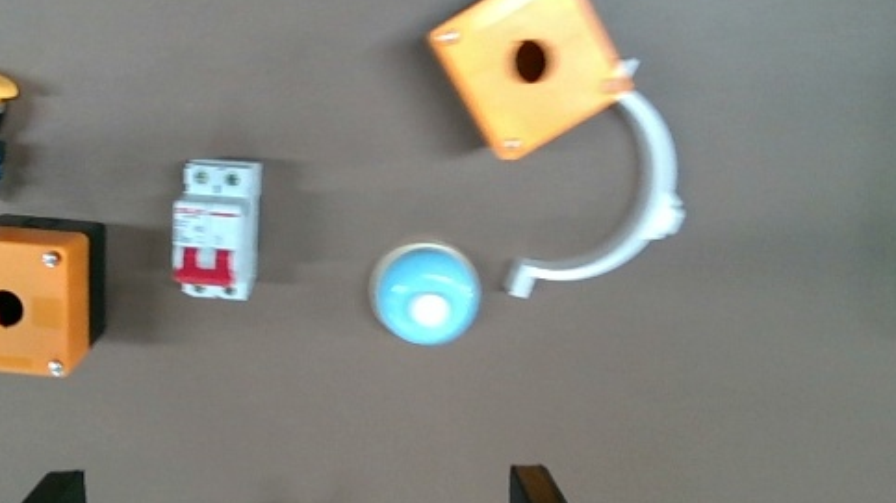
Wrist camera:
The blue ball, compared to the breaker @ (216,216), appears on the right side in the image.
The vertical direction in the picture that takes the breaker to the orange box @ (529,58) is up.
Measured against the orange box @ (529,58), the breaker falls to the left in the image.
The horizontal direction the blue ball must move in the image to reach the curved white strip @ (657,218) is right.
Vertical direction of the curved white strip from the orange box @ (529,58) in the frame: down
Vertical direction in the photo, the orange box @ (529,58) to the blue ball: down.
